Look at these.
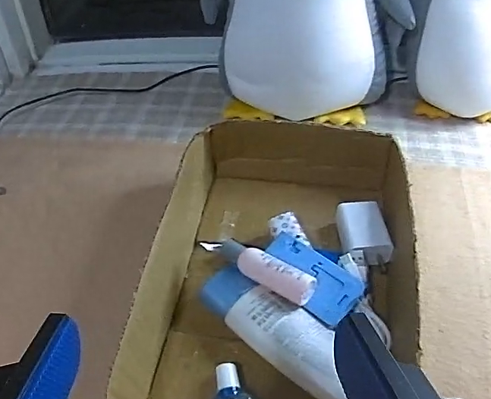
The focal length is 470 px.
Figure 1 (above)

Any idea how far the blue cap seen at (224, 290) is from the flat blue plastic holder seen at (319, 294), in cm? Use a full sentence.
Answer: Going straight from the blue cap seen at (224, 290) to the flat blue plastic holder seen at (319, 294) covers 6.5 cm.
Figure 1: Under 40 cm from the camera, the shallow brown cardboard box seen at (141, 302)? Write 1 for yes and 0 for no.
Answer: 1
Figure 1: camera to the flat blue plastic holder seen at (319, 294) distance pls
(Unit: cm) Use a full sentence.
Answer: As far as I can tell, the flat blue plastic holder seen at (319, 294) is 30.4 cm from the camera.
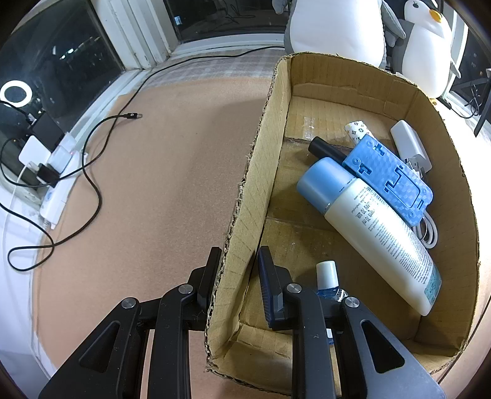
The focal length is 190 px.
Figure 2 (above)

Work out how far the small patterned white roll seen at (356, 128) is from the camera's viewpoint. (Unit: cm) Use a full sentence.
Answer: The small patterned white roll seen at (356, 128) sits 14.2 cm from the camera.
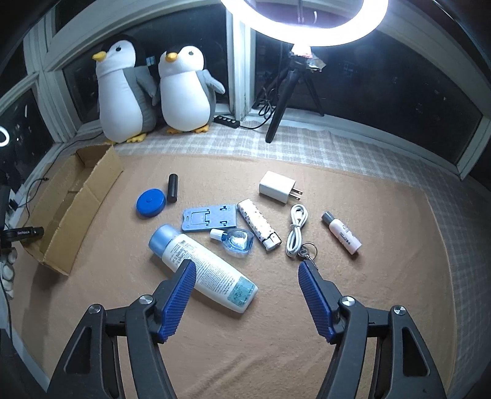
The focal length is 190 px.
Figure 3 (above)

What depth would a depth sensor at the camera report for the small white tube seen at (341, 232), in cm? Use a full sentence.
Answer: The small white tube seen at (341, 232) has a depth from the camera of 23.4 cm.
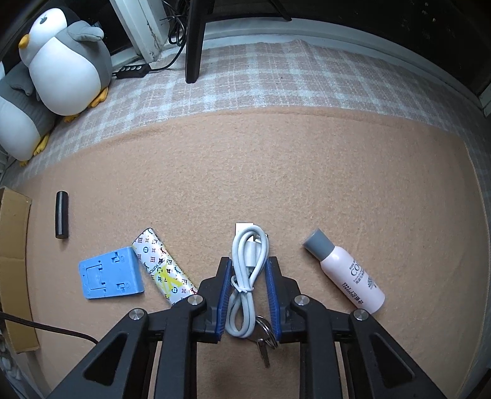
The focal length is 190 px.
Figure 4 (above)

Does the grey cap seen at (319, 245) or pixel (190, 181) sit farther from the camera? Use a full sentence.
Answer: Of the grey cap seen at (319, 245) and pixel (190, 181), the one with the larger depth is pixel (190, 181).
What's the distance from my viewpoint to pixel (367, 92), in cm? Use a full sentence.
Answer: Looking through the camera, pixel (367, 92) is about 17.2 cm away.
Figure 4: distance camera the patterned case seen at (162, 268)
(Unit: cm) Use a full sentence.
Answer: From where the picture was taken, the patterned case seen at (162, 268) is about 11.8 cm away.
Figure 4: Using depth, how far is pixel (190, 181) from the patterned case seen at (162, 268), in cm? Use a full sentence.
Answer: The patterned case seen at (162, 268) lies at a distance from pixel (190, 181) of about 6.8 cm.
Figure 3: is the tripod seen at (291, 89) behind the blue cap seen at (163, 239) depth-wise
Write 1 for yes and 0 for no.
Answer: 1
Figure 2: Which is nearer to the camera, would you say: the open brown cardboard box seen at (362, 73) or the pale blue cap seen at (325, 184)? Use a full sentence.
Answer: In the depth comparison of the open brown cardboard box seen at (362, 73) and the pale blue cap seen at (325, 184), the closer one is the pale blue cap.
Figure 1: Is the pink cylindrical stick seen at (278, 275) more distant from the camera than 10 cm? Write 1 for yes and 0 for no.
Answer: 1
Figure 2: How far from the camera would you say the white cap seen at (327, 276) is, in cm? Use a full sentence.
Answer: Measured from the camera, the white cap seen at (327, 276) is 10.3 cm away.
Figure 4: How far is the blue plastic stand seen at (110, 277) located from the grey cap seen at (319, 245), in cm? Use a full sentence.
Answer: The distance from the blue plastic stand seen at (110, 277) to the grey cap seen at (319, 245) is 16.1 cm.
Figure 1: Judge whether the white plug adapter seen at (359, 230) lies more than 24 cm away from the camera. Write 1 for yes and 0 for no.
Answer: 1
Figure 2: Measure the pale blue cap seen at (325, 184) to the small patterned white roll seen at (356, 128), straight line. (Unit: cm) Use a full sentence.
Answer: The estimated distance from the small patterned white roll seen at (356, 128) to the pale blue cap seen at (325, 184) is 7.4 cm.
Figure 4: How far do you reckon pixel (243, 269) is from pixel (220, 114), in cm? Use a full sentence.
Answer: The straight-line distance between pixel (243, 269) and pixel (220, 114) is 13.2 cm.
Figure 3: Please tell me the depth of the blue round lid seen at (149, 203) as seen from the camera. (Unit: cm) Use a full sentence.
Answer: The camera sees the blue round lid seen at (149, 203) at a depth of 26.8 cm.
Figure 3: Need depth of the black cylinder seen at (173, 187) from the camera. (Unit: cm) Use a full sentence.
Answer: The depth at the black cylinder seen at (173, 187) is 28.5 cm.
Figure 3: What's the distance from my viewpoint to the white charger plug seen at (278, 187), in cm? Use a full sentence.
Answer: In camera coordinates, the white charger plug seen at (278, 187) has a depth of 27.1 cm.
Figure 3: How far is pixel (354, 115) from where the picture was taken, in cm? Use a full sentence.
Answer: The distance between the lens and pixel (354, 115) is 41.1 cm.
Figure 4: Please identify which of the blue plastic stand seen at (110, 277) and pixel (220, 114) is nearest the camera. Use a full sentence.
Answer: Comparing the blue plastic stand seen at (110, 277) with pixel (220, 114), the nearer to the camera is the blue plastic stand seen at (110, 277).
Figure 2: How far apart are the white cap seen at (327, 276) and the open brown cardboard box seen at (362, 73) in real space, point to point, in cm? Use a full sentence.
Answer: A string stretched from the white cap seen at (327, 276) to the open brown cardboard box seen at (362, 73) would measure 21.0 cm.
